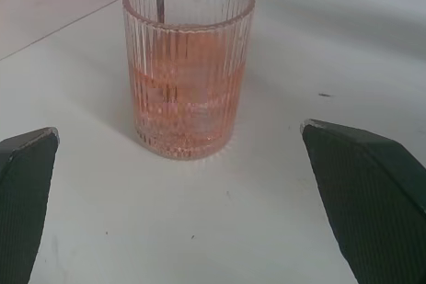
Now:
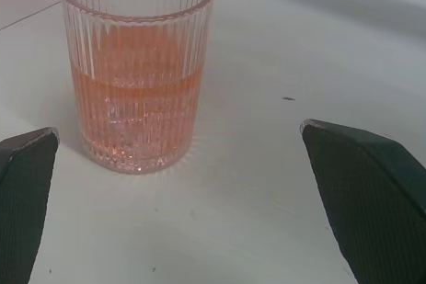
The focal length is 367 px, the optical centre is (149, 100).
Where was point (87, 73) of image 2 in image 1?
[141, 72]
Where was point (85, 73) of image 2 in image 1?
[139, 71]
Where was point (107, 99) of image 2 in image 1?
[157, 95]
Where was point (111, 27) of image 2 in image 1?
[162, 33]
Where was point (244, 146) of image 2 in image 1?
[279, 139]
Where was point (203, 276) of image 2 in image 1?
[237, 248]
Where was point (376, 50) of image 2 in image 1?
[420, 50]
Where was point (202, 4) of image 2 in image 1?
[243, 14]
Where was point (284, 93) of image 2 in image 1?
[321, 91]
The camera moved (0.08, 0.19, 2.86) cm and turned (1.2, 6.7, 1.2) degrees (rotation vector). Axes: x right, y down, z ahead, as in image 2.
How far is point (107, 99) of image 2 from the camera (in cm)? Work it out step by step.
Same point in image 1: (157, 95)
Lens distortion: small
With the camera's turn undone = (157, 95) rotated by (-1.2, -6.7, -1.2) degrees = (114, 103)
Disparity in x = 114 - 107 = 7 px, too small to triangulate
Depth by eye ≈ 16.9 cm
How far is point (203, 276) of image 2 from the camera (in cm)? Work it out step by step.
Same point in image 1: (237, 248)
Lens distortion: small
With the camera's turn undone = (237, 248) rotated by (-1.2, -6.7, -1.2) degrees = (196, 252)
Disparity in y = 252 - 276 = -24 px
Pixels from centre = 252 - 100 = 152 px
Depth = (focal length · move down - pixels from centre · move ahead) / disparity = (367 · 0.19 - 152 · 2.86) / (-24) = (69.73 - 434.72) / (-24) = -364.99 / (-24) = 15.2 cm
